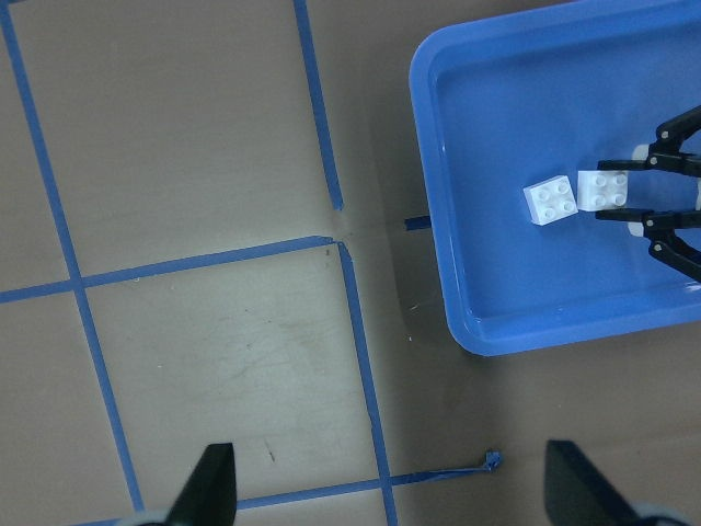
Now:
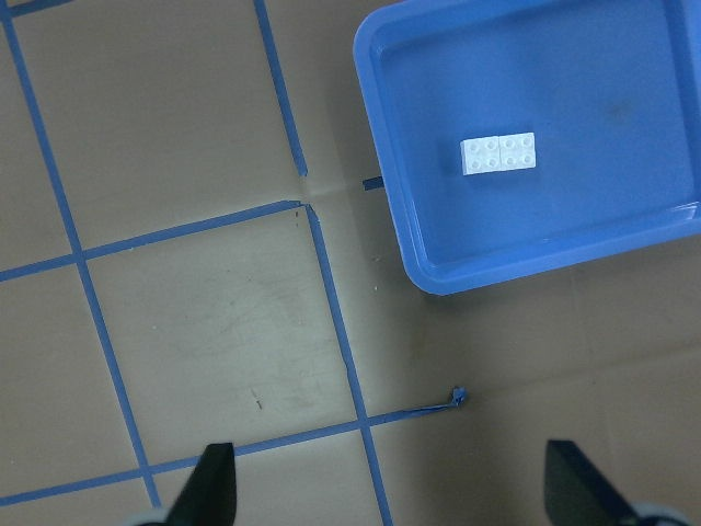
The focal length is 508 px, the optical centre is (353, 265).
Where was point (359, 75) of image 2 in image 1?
[415, 103]
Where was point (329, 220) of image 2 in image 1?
[363, 261]
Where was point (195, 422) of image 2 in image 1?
hidden
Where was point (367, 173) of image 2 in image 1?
[412, 211]
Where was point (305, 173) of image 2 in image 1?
[340, 207]
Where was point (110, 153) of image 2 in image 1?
[117, 170]
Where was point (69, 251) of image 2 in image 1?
[66, 277]
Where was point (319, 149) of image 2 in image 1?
[358, 181]
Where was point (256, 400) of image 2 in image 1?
[269, 451]
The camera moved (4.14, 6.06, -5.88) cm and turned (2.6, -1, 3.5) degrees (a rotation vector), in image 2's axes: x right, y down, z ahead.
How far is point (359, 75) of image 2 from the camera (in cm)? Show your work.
Match in image 1: (415, 103)
Lens distortion: small
Without the rotation = (415, 103) rotated by (-2.6, 1, -3.5) degrees = (414, 124)
Disparity in x = 414 - 359 = 55 px
Pixels from centre = 414 - 353 = 61 px
Depth = (focal length * move right - pixels from centre * move ahead) / disparity = (508 * 4.14 - 61 * (-5.88)) / 55 = (2103.12 - (-358.68)) / 55 = 2461.8 / 55 = 44.8 cm
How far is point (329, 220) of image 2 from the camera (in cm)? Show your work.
Match in image 1: (363, 261)
Lens distortion: small
Without the rotation = (363, 261) rotated by (-2.6, 1, -3.5) degrees = (372, 283)
Disparity in y = 283 - 220 = 63 px
Pixels from centre = 283 - 265 = 18 px
Depth = (focal length * move down - pixels from centre * move ahead) / disparity = (508 * 6.06 - 18 * (-5.88)) / 63 = (3078.48 - (-105.84)) / 63 = 3184.32 / 63 = 50.5 cm
